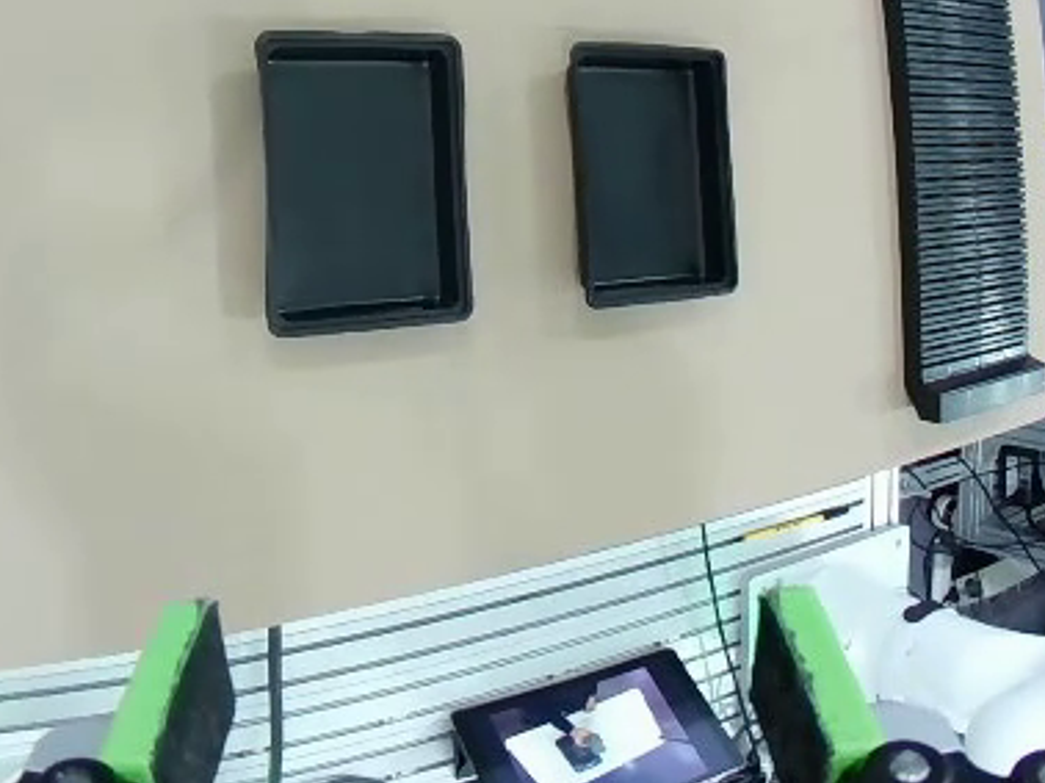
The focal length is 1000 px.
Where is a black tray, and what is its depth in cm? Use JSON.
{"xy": [363, 109], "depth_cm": 64.9}
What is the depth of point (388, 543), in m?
0.680
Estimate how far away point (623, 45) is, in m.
0.702
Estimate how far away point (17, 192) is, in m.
0.559
